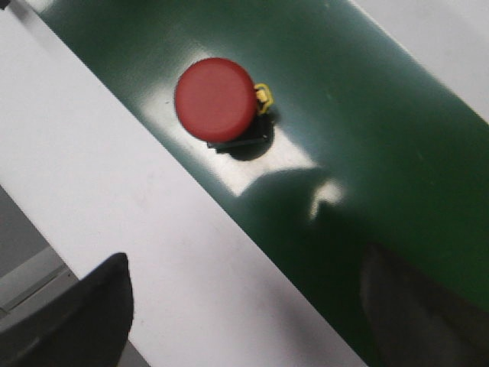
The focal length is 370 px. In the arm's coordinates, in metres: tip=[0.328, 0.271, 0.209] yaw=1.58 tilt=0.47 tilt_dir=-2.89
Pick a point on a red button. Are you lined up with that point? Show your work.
Red button: at (215, 92)
Going straight down, the gripper lands at: (269, 247)
Gap right in the image ≈ -0.013 m
Gap up in the image ≈ 0.068 m
Image right, in the arm's axes = (cos(yaw), sin(yaw)) = (cos(1.58), sin(1.58)) = (-0.009, 1.000)
Image up, in the arm's axes = (-sin(yaw), cos(yaw)) = (-1.000, -0.009)
Move = gap right × image right + gap up × image up = -0.013 × (-0.009, 1.000) + 0.068 × (-1.000, -0.009) = (-0.068, -0.014) m
Goal = tip + move = (0.328, 0.271) + (-0.068, -0.014) = (0.260, 0.257) m
Distance to move = √((-0.068)² + (-0.014)²) = 0.069 m
Lined up (within 0.02 m)? 0.069 ≥ 0.02, so no
